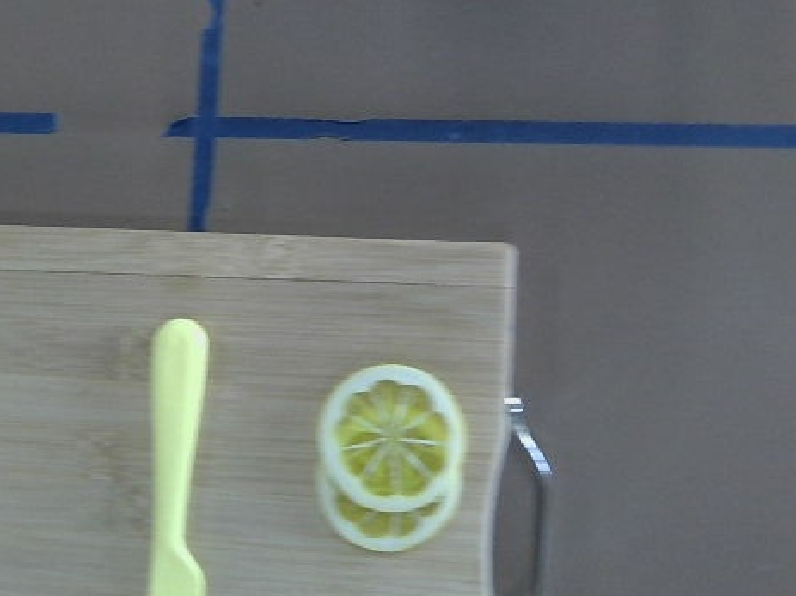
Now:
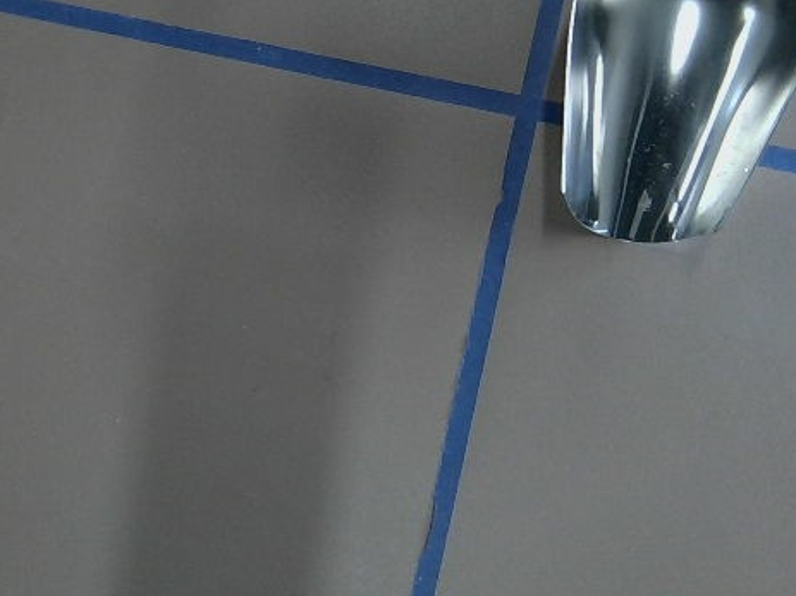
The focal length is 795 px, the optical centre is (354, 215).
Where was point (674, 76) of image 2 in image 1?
out of view
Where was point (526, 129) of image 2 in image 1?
out of view
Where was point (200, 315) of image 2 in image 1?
out of view
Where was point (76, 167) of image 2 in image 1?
[660, 297]
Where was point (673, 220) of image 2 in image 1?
out of view
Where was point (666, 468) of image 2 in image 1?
out of view
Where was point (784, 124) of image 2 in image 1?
out of view
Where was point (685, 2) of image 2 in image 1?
out of view
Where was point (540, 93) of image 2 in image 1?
out of view
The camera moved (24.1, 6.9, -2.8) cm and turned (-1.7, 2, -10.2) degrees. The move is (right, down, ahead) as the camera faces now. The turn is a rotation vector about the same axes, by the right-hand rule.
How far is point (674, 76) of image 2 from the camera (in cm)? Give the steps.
Match in image 1: out of view, so can't triangulate
Estimated depth ~ 32.6 cm
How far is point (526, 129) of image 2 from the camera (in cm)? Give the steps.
Match in image 1: out of view, so can't triangulate
Estimated depth ~ 35.8 cm
